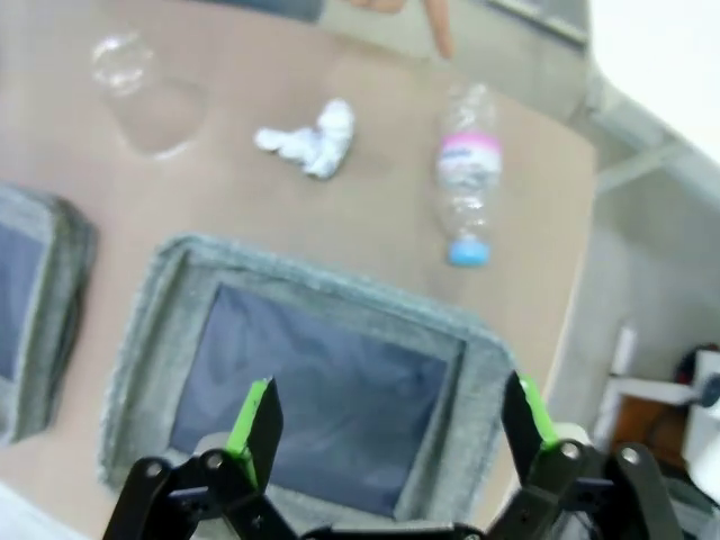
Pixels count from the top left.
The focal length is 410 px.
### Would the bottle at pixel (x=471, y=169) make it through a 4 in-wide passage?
yes

